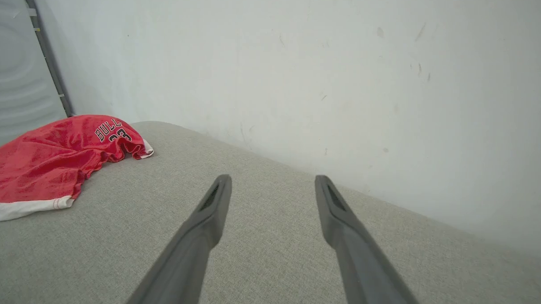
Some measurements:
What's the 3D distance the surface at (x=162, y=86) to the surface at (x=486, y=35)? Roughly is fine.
It's about 85 centimeters.
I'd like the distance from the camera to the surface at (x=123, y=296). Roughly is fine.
Close to 20 centimeters.
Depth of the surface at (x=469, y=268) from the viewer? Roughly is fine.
Depth: 26 centimeters.
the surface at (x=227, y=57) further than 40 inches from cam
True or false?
False.
